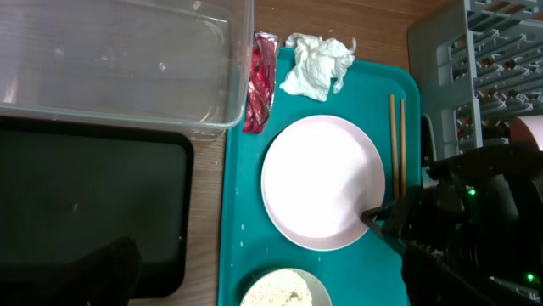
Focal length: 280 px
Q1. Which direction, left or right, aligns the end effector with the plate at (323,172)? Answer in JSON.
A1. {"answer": "right"}

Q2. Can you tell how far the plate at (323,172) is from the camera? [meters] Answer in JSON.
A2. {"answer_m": 0.405}

